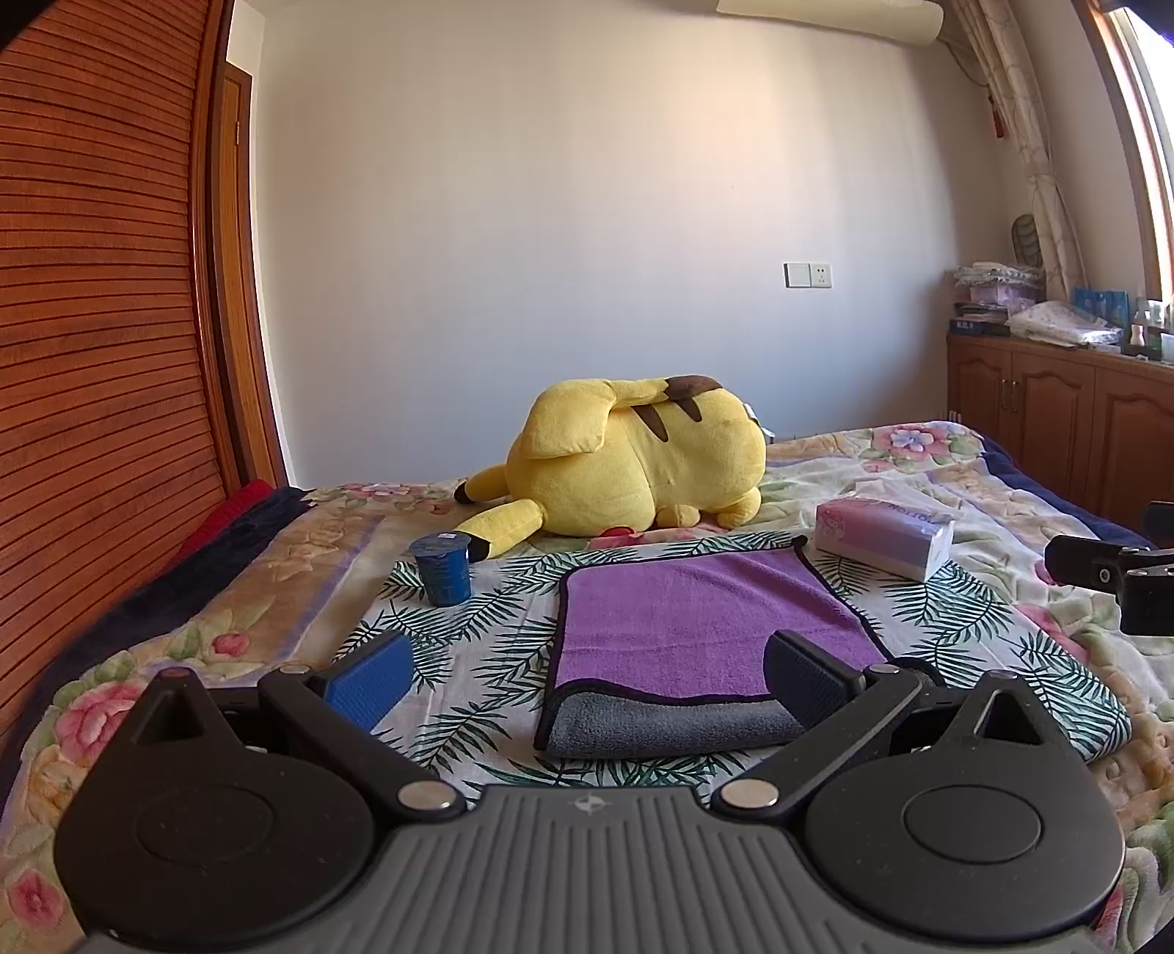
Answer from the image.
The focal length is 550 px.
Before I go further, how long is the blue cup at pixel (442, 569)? 80 millimetres
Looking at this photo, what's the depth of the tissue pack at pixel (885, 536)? 540 millimetres
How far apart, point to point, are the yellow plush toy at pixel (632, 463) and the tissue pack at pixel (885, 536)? 362 millimetres
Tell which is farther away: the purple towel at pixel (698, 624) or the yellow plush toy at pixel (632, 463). The yellow plush toy
